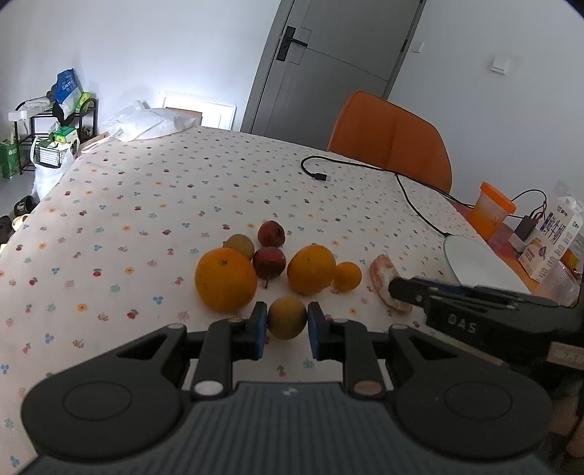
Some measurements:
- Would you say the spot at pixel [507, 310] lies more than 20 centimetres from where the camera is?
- no
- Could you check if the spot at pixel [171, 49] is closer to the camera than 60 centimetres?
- no
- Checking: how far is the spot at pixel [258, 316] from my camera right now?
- ~12.1 centimetres
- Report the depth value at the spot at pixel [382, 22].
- ~123.2 centimetres
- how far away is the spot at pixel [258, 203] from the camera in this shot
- ~29.9 centimetres
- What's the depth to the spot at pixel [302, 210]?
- ~31.6 centimetres
